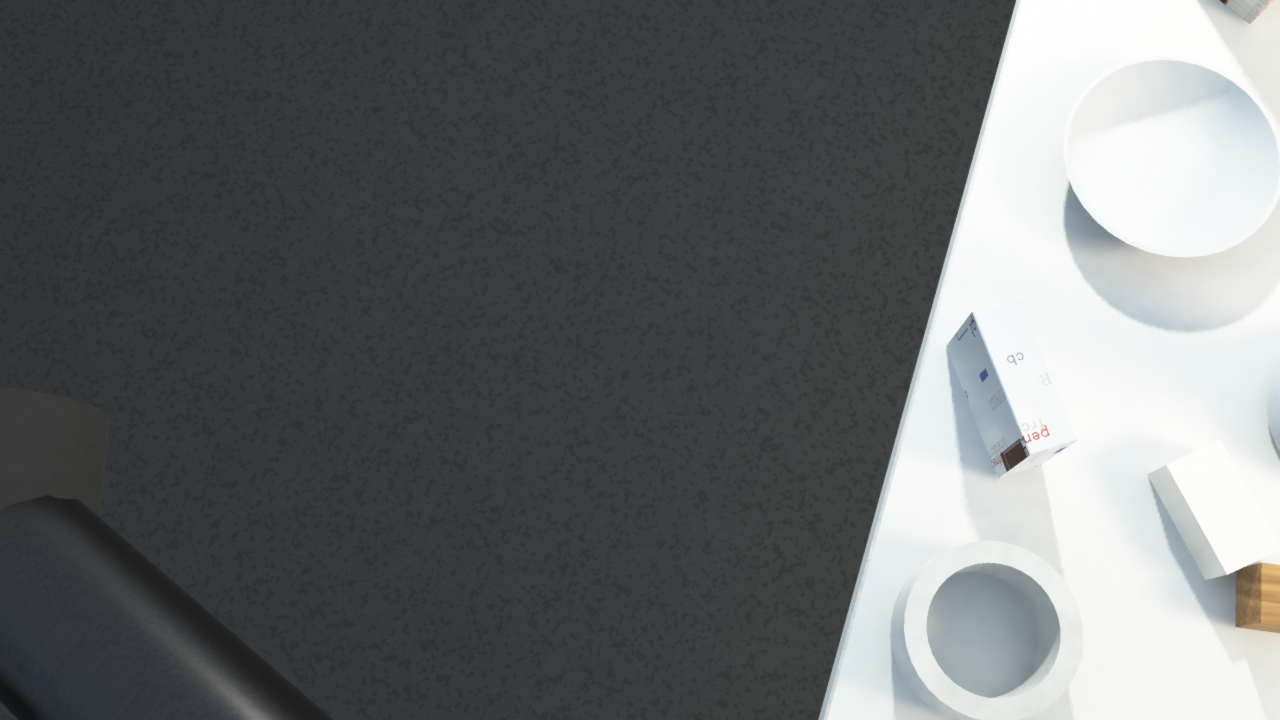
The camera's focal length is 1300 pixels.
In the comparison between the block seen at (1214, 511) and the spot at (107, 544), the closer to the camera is the spot at (107, 544).
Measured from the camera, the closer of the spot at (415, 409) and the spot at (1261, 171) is the spot at (1261, 171).
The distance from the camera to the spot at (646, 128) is 191 cm.
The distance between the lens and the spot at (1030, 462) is 78 cm.
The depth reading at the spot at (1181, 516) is 79 cm.
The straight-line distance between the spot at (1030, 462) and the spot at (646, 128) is 122 cm.
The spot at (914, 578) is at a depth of 76 cm.
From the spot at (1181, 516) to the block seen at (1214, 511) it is 2 cm.
